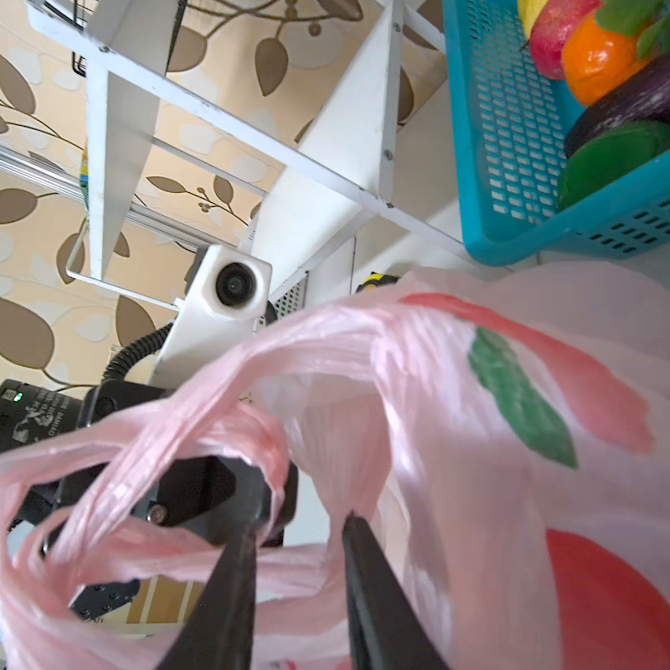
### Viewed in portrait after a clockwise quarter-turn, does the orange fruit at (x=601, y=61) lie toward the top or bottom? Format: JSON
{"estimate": "bottom"}

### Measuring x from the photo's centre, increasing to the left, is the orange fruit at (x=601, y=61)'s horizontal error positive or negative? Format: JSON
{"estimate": "negative"}

